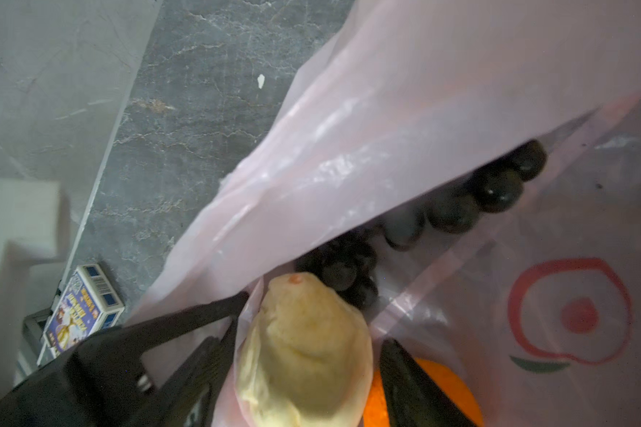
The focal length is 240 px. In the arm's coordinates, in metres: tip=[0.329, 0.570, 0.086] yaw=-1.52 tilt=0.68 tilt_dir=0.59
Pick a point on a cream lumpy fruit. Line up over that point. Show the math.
Cream lumpy fruit: at (306, 349)
Going straight down, the gripper lands at: (305, 340)
Error right in the image: about 0.001 m
Error up in the image: about -0.003 m
Image right, in the arm's axes = (cos(yaw), sin(yaw)) = (cos(-1.52), sin(-1.52)) = (0.051, -0.999)
Image up, in the arm's axes = (-sin(yaw), cos(yaw)) = (0.999, 0.051)
Move = error right * image right + error up * image up = 0.001 * (0.051, -0.999) + (-0.003) * (0.999, 0.051) = (-0.003, -0.001) m
New position = tip + move = (0.329, 0.570) + (-0.003, -0.001) = (0.326, 0.569) m
Distance to move = sqrt((-0.003)^2 + (-0.001)^2) = 0.003 m
Lined up before the move (within 0.02 m)? 0.003 < 0.02, so yes
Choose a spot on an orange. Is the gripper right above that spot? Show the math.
Orange: at (453, 384)
Going straight down, the gripper lands at: (305, 340)
Error right in the image: about 0.060 m
Error up in the image: about -0.027 m
Image right, in the arm's axes = (cos(yaw), sin(yaw)) = (cos(-1.52), sin(-1.52)) = (0.051, -0.999)
Image up, in the arm's axes = (-sin(yaw), cos(yaw)) = (0.999, 0.051)
Move = error right * image right + error up * image up = 0.060 * (0.051, -0.999) + (-0.027) * (0.999, 0.051) = (-0.024, -0.061) m
New position = tip + move = (0.329, 0.570) + (-0.024, -0.061) = (0.305, 0.509) m
Distance to move = sqrt((-0.024)^2 + (-0.061)^2) = 0.066 m
Lined up (within 0.02 m)? 0.066 >= 0.02, so no
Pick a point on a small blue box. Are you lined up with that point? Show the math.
Small blue box: at (85, 307)
Going straight down, the gripper lands at: (305, 340)
Error right in the image: about -0.240 m
Error up in the image: about -0.020 m, ignoring height (the point only appears above the landing spot because of the viewpoint)
Image right, in the arm's axes = (cos(yaw), sin(yaw)) = (cos(-1.52), sin(-1.52)) = (0.051, -0.999)
Image up, in the arm's axes = (-sin(yaw), cos(yaw)) = (0.999, 0.051)
Move = error right * image right + error up * image up = -0.240 * (0.051, -0.999) + (-0.020) * (0.999, 0.051) = (-0.032, 0.239) m
New position = tip + move = (0.329, 0.570) + (-0.032, 0.239) = (0.297, 0.809) m
Distance to move = sqrt((-0.032)^2 + 0.239^2) = 0.241 m
Lined up (within 0.02 m)? 0.241 >= 0.02, so no
